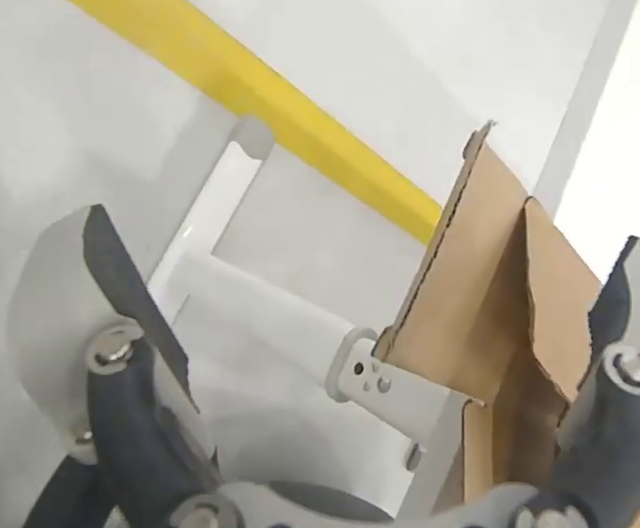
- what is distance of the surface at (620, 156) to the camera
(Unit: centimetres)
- 21.6 centimetres
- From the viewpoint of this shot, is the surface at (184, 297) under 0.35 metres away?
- No
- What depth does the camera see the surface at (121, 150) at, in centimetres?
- 64.2 centimetres
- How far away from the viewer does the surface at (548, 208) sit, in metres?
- 0.193 metres
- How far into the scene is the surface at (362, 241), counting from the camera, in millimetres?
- 897 millimetres
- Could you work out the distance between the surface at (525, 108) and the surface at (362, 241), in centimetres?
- 64.3 centimetres
